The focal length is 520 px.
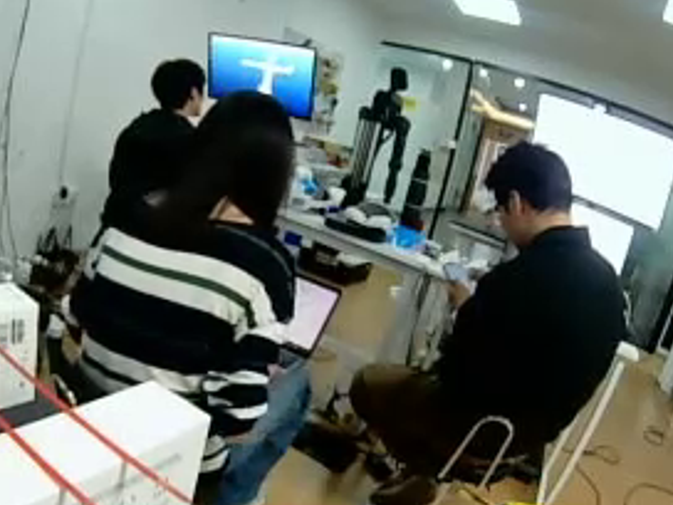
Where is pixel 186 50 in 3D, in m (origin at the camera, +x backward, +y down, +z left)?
(-3.321, -1.413, 0.969)

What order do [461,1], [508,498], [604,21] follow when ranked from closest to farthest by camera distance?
[508,498], [604,21], [461,1]

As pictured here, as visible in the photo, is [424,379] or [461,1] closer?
[424,379]

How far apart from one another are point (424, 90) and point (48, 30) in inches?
176.69

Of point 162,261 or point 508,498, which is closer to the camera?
point 162,261

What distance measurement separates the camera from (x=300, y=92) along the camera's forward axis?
2.394 meters

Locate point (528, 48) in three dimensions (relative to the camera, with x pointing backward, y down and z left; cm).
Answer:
(-511.8, -217.3, -218.5)

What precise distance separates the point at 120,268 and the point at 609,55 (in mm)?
4877

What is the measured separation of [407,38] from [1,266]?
205.75 inches

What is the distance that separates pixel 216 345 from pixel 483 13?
468.2cm

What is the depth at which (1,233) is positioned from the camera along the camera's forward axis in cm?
245.2

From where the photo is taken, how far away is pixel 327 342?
2333mm

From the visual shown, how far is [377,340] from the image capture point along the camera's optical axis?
10.878 ft

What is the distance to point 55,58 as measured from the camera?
2431 millimetres

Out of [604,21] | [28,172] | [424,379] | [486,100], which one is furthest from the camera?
[486,100]

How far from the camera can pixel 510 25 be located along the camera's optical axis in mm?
4599

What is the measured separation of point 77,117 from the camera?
2709 millimetres

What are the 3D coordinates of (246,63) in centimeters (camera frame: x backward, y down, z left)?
(-246.3, -94.8, 41.2)

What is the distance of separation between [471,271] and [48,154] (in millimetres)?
2333

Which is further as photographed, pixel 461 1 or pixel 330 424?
pixel 461 1

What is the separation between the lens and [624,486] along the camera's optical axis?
214.6 centimetres

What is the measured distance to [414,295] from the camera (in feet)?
6.156

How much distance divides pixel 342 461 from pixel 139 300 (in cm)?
129.2
